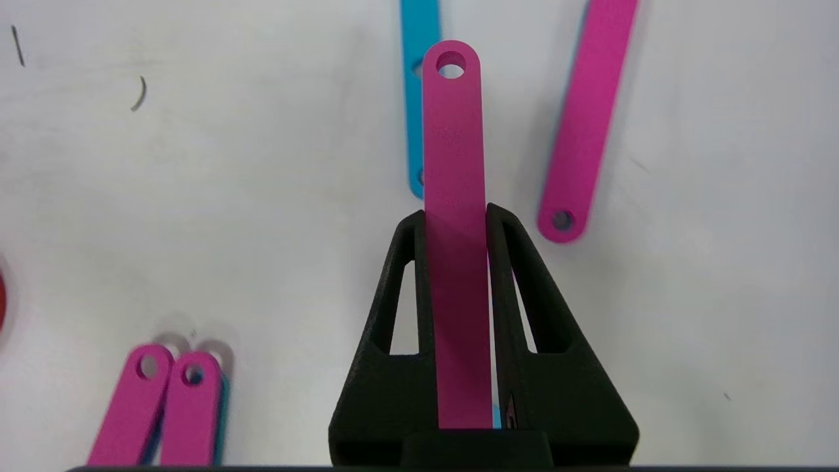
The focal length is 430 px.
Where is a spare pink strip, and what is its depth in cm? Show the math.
Position in the image: (583, 118)
Edges: (561, 113), (610, 124)
Apparent size = √((610 - 561)² + (124 - 113)²) = 50 px
Actual size ≈ 2.1 cm
Depth = focal length · actual size / apparent size = 430 · 2.1 / 50 = 18.1 cm
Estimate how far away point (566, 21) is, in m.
0.196
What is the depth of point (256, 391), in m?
0.179
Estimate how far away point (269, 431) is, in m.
0.176
